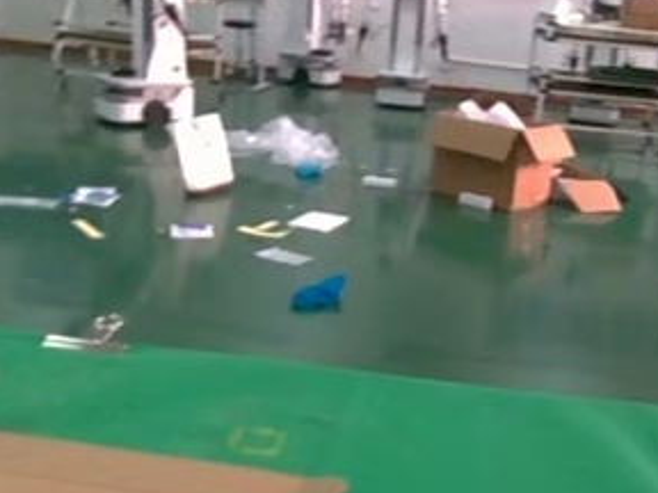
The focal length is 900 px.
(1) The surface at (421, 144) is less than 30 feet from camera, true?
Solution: Yes
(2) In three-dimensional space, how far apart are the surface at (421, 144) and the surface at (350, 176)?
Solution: About 2.9 feet, straight-line.
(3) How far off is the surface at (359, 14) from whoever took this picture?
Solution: About 21.9 feet.
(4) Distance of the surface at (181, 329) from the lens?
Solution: Looks like 9.3 feet.
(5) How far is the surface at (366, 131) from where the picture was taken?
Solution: It's 18.9 feet away.
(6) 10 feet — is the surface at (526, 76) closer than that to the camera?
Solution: No
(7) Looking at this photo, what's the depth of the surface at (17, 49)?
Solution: The camera is 23.3 feet from the surface at (17, 49).
